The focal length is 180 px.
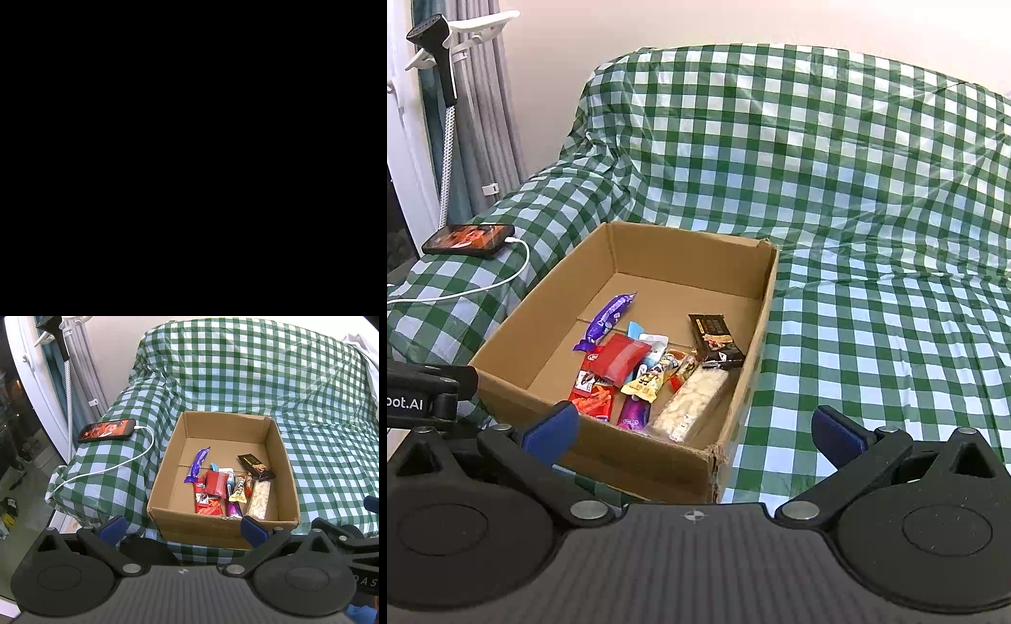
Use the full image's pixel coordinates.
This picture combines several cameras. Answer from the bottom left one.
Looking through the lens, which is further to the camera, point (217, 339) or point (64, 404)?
point (64, 404)

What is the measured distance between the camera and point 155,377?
2.174 ft

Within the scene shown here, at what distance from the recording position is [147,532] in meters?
0.406

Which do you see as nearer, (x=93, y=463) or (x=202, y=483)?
(x=93, y=463)

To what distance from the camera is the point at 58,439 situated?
0.903 metres

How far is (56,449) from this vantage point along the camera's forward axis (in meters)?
0.918

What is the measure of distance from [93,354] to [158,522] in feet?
3.476

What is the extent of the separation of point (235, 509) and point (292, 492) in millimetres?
134

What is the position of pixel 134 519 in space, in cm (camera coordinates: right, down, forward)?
(-10.9, 9.8, 36.0)

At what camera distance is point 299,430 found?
1.971ft

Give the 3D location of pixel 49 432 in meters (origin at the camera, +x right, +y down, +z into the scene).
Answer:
(-0.832, -0.258, 0.832)

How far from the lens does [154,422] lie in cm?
52.8

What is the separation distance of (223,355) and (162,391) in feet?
1.033

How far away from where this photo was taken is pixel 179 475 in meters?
0.480

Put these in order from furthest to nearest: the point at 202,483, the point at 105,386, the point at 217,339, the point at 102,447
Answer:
the point at 105,386 → the point at 217,339 → the point at 202,483 → the point at 102,447

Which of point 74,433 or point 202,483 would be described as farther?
point 74,433

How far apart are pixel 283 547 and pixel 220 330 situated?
0.809 m

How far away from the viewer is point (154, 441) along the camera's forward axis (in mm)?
515

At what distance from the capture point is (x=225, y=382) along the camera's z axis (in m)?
0.682

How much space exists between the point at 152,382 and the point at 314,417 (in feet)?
2.482

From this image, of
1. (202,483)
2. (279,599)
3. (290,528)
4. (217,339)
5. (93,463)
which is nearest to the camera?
(279,599)

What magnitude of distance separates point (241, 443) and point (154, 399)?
33.5 centimetres

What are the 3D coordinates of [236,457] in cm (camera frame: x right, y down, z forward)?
(15.5, -5.0, 50.7)
